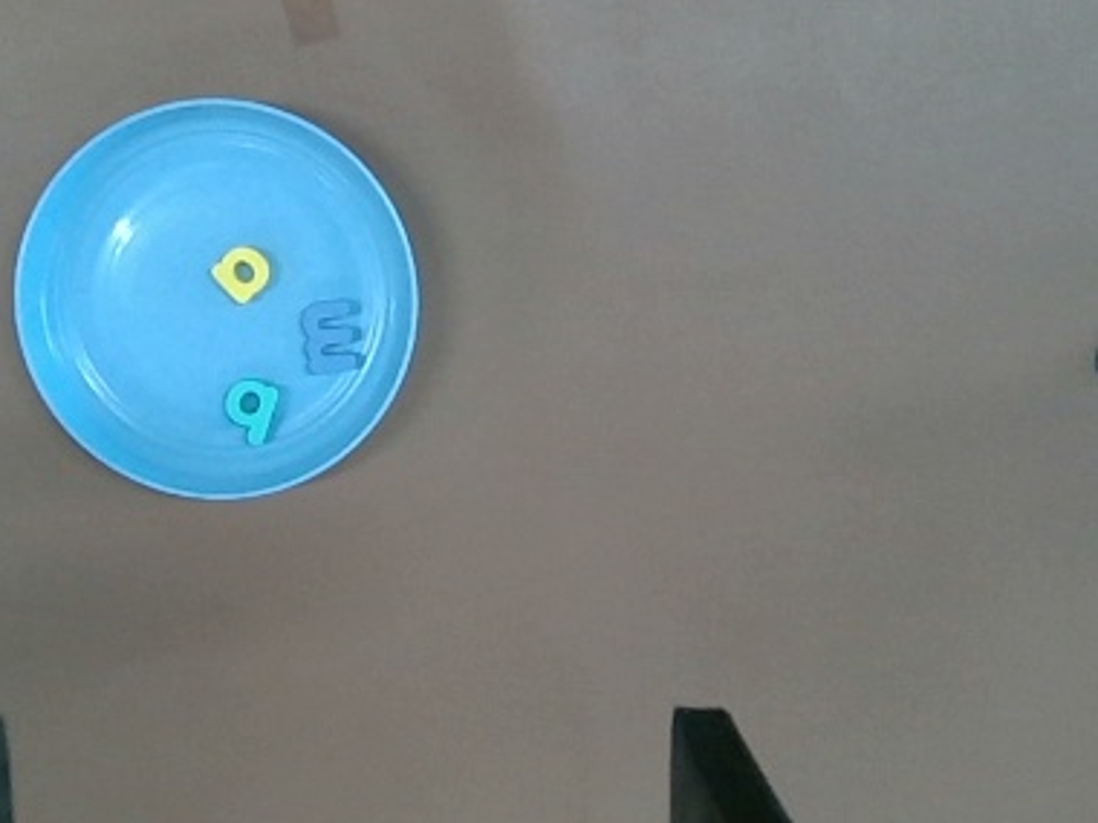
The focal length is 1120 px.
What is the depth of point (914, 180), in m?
0.572
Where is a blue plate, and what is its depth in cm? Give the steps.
Position in the image: (218, 295)
Endpoints: (15, 298), (417, 298)
Apparent size = 417 - 15 = 402 px
Actual size: about 19.7 cm
Distance = focal length * actual size / apparent size = 1120 * 19.7 / 402 = 54.9 cm
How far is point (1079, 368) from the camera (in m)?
0.584
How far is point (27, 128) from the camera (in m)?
0.563
